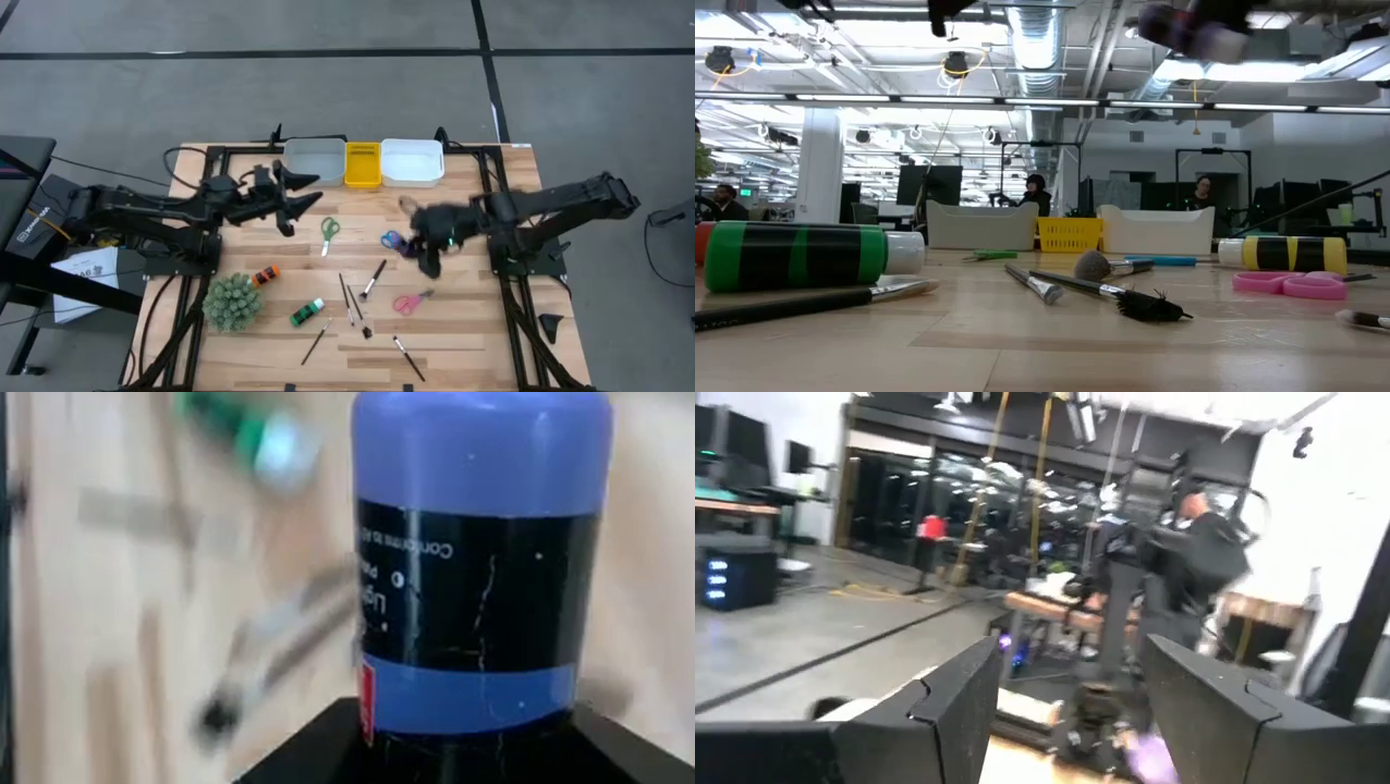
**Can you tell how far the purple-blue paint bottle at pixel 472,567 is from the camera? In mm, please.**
76

